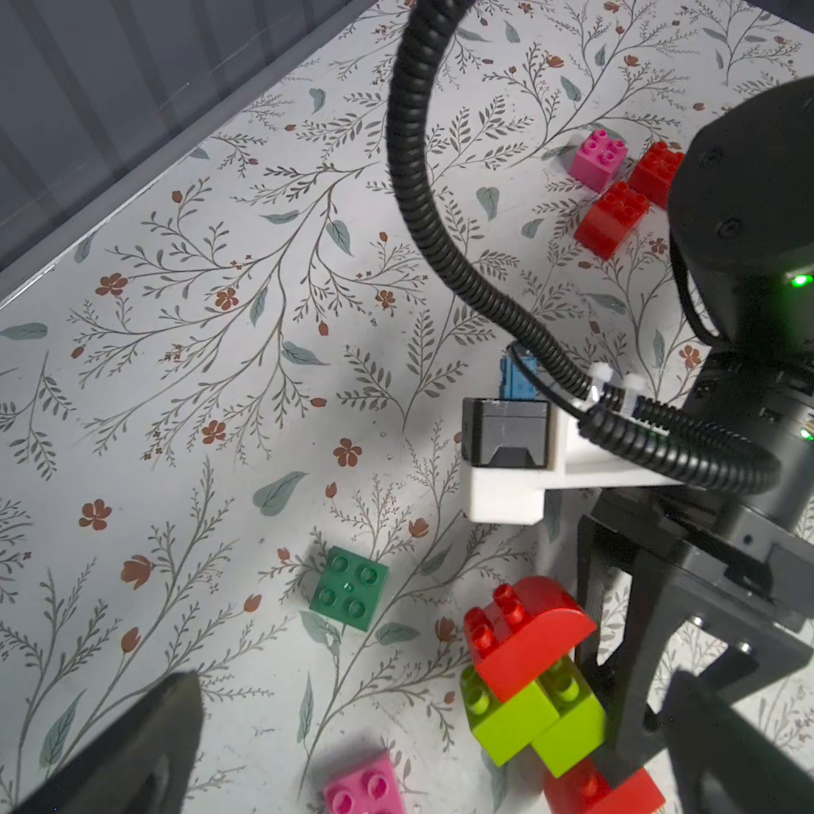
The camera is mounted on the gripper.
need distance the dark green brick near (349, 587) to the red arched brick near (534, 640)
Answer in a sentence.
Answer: It comes to 99 millimeters.
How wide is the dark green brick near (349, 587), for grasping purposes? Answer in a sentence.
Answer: I'd put it at 32 millimeters.
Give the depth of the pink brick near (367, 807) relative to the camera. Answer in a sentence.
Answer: Its depth is about 212 millimeters.
